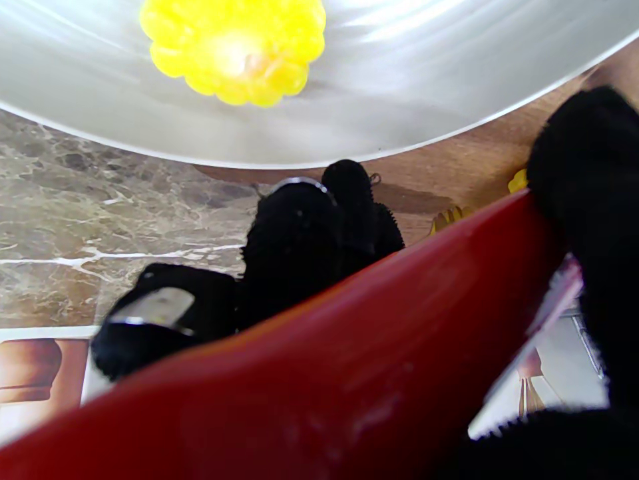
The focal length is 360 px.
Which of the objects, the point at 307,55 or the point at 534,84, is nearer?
the point at 307,55

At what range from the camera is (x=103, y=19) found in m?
0.12

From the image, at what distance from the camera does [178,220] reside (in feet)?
0.79

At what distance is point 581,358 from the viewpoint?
28.56 inches

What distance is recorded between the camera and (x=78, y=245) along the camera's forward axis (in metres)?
0.26

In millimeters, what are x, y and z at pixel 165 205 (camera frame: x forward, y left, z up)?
(224, 92, 21)

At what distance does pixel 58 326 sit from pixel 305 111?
0.41 m

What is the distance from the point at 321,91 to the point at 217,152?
47mm

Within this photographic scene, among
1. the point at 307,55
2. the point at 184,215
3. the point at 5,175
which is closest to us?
the point at 307,55

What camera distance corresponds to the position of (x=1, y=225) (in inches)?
8.95

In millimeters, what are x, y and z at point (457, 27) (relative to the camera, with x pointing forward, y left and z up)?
(128, -50, 77)

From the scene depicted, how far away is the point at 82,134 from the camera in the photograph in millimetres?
120

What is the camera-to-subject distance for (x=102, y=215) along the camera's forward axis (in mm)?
228

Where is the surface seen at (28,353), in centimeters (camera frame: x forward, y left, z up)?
(45.1, 34.5, -13.5)

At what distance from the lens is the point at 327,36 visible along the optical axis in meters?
0.13

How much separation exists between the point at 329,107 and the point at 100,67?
0.08 metres

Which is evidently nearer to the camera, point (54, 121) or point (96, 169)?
point (54, 121)

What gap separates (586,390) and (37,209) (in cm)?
90.0

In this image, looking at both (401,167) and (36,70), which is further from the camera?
(401,167)

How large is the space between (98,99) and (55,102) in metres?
0.01

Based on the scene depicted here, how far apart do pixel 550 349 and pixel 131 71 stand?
842 millimetres

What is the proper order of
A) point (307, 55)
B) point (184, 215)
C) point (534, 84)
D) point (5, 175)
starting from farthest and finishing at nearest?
point (184, 215)
point (5, 175)
point (534, 84)
point (307, 55)

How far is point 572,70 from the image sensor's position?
0.382 feet
